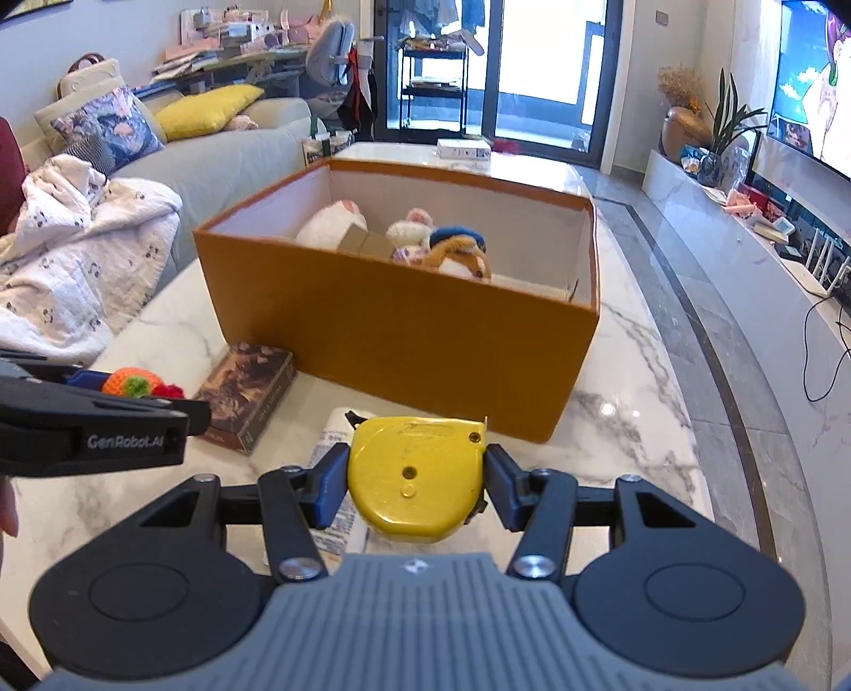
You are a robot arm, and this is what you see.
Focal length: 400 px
As the crow flies, the orange-rimmed cardboard box located at [450, 346] to the yellow tape measure located at [415, 471] is 14.5cm.
The camera is separated from the yellow tape measure by 11.3cm.
To fit around the yellow tape measure, the fingers should spread 3.9cm.
The camera is separated from the orange-rimmed cardboard box by 25.1cm.
